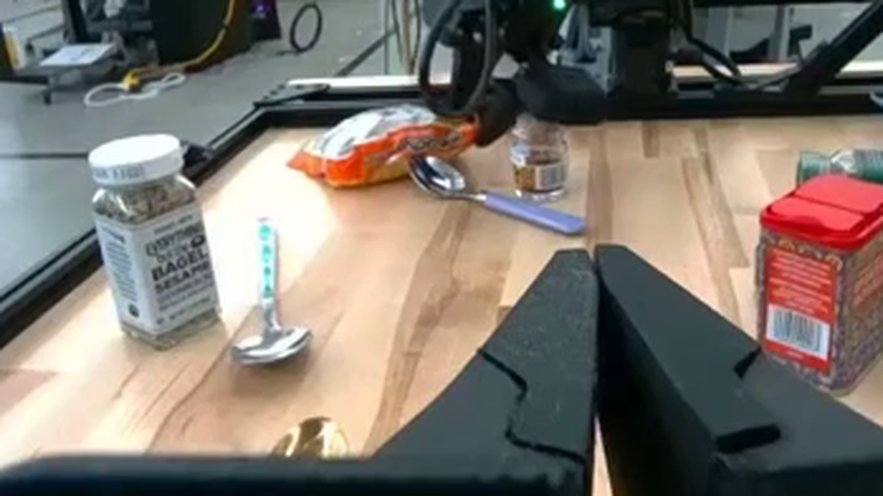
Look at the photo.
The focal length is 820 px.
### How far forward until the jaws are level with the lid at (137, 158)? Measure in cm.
Something like 29.6cm.

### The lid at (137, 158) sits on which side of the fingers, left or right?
I'm going with left.

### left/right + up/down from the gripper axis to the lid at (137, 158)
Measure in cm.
Move the gripper 20.6cm to the left and 9.9cm down.

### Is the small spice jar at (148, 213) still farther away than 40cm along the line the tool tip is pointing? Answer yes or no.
no

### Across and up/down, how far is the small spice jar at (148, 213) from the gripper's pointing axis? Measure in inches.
Go 8.0in to the left and 5.0in down.

